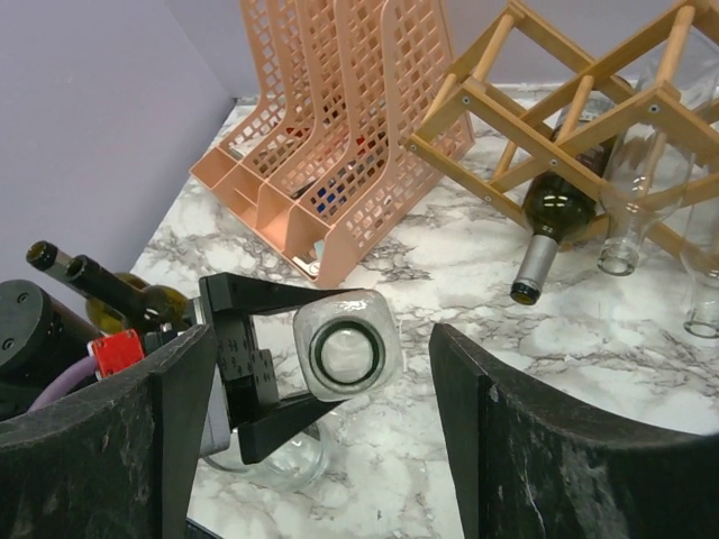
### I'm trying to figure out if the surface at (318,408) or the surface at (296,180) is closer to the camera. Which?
the surface at (318,408)

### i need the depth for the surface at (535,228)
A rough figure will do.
521 mm

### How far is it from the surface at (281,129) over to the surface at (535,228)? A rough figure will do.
446 mm

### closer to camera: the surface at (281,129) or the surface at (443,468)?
the surface at (443,468)

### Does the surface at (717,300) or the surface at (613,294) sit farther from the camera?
the surface at (613,294)

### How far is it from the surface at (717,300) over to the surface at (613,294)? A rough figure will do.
115 mm

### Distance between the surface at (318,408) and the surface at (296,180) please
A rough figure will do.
503 mm

